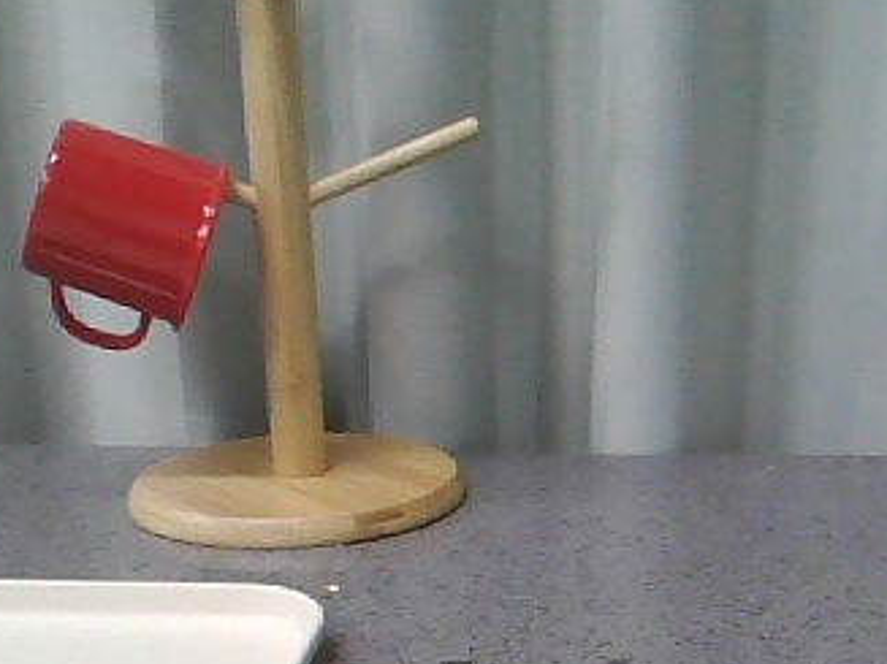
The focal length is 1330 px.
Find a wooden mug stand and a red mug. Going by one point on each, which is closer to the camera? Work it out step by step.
Wooden mug stand: at (297, 486), depth ≈ 59.0 cm
Red mug: at (123, 220), depth ≈ 52.4 cm
Depths: 52.4 < 59.0
Closer to the camera: red mug
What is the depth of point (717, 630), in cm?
46.3
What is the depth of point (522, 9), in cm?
63.3
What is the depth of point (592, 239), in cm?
65.5
